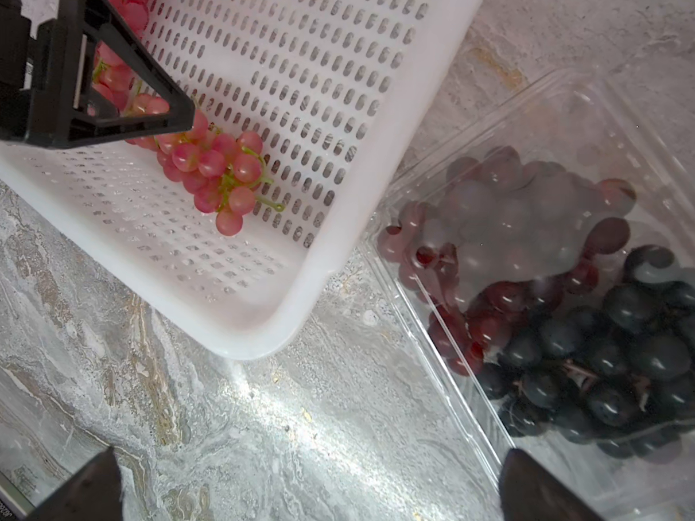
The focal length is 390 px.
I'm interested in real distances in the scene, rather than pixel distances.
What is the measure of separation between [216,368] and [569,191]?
25.9 cm

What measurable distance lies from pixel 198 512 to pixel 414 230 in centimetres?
27.9

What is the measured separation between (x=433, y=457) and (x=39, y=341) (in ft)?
1.243

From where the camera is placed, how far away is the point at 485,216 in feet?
0.615

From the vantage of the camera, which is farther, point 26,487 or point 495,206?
point 26,487

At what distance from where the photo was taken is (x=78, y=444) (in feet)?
1.120

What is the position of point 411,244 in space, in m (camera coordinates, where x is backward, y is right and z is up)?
(-0.192, 0.030, 0.008)

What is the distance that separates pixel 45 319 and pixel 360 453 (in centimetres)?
32.8

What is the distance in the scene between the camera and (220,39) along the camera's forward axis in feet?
0.967

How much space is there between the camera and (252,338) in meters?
0.175

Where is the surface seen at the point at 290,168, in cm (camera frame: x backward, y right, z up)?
(-28.8, -4.4, 6.5)

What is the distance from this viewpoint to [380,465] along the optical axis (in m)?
0.268

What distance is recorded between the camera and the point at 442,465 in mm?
258

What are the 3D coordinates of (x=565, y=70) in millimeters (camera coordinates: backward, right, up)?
(-241, 126, 104)

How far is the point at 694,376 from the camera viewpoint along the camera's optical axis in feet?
0.578

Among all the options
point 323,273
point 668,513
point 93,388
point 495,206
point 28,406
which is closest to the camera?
point 323,273

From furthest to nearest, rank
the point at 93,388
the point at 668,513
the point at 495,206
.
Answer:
the point at 93,388 → the point at 668,513 → the point at 495,206

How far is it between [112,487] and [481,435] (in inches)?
8.65

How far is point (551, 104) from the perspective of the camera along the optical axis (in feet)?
0.797

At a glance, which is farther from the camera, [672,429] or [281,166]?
[281,166]

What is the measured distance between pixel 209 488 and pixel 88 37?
0.301m

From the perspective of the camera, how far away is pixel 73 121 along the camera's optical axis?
0.149 meters

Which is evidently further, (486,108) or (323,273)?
(486,108)
